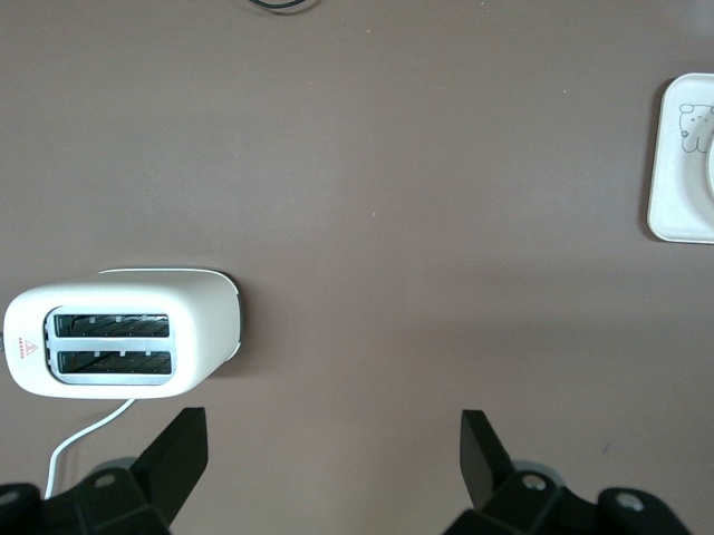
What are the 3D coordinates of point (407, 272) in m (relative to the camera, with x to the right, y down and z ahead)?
(0.066, 0.000, 0.609)

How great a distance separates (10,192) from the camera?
0.610m

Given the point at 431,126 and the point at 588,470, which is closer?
the point at 431,126

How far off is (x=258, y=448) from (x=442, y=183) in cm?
47.0

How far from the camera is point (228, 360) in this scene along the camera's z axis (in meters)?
0.629

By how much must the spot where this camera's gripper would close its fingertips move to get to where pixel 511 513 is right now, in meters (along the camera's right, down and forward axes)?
(0.043, -0.010, -0.072)

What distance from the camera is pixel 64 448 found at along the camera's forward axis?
648mm

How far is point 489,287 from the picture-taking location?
1.993 ft

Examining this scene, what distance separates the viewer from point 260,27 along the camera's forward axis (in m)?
0.579

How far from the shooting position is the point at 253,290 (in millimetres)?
617

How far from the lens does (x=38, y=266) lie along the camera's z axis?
621mm

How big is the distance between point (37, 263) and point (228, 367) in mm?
314

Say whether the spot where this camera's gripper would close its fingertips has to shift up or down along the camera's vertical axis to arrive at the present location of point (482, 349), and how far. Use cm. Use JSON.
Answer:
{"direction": "down", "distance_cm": 4.8}

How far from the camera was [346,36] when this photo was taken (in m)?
0.577

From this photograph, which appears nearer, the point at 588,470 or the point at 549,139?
the point at 549,139

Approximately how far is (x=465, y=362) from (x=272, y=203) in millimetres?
355

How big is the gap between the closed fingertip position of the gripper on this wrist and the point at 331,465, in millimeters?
528

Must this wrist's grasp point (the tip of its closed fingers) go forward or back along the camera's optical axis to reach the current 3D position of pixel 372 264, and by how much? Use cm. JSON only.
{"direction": "forward", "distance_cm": 44.4}

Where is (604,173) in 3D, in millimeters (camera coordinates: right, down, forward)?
(333, -136, 587)

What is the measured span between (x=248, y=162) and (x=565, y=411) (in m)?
0.576

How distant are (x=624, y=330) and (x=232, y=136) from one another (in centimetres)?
61.4

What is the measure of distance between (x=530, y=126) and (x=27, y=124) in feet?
2.286

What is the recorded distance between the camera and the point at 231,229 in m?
0.608

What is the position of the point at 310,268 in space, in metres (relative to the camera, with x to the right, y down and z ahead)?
(-0.070, -0.006, 0.611)
